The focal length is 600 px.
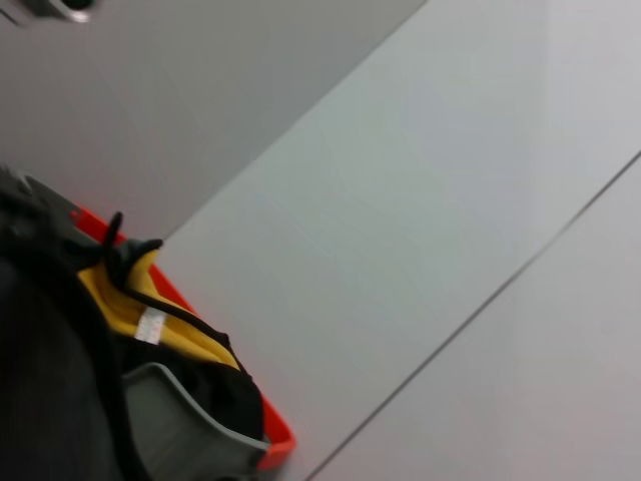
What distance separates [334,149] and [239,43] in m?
0.18

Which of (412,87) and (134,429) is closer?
(134,429)

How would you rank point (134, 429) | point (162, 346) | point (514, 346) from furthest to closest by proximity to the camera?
point (514, 346) > point (162, 346) > point (134, 429)

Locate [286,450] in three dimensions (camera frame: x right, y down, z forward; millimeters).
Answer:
(-40, 205, 602)

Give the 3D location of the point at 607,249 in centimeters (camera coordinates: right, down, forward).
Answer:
(29.5, 0.7, 64.5)

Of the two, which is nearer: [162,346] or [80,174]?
[162,346]

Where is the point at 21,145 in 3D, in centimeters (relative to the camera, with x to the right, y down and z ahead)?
(-32.5, -10.3, 65.1)

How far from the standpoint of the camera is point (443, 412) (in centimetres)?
62.9

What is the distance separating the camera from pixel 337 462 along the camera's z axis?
64.2 centimetres

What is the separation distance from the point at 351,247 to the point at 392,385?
0.18 meters

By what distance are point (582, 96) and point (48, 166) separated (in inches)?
24.57

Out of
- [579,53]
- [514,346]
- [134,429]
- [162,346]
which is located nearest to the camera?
[134,429]

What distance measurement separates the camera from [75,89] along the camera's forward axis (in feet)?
2.13

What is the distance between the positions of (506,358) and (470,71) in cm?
38.4

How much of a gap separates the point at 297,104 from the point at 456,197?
0.877 ft

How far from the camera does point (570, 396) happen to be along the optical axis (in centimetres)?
59.8

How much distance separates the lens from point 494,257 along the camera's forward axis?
680 millimetres

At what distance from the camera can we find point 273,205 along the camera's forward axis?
0.81 meters

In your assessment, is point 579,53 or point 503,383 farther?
point 579,53

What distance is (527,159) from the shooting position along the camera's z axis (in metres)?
0.72

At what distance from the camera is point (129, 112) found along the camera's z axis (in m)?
0.70

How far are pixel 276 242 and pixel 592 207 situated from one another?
37.4cm

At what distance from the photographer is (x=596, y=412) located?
0.58 metres
